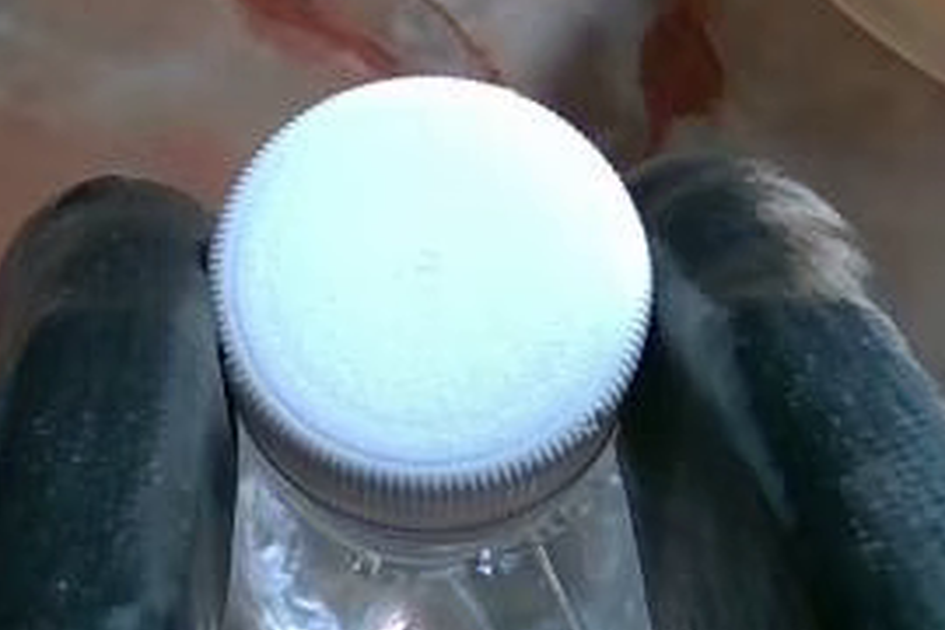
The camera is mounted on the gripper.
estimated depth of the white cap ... 0.09m
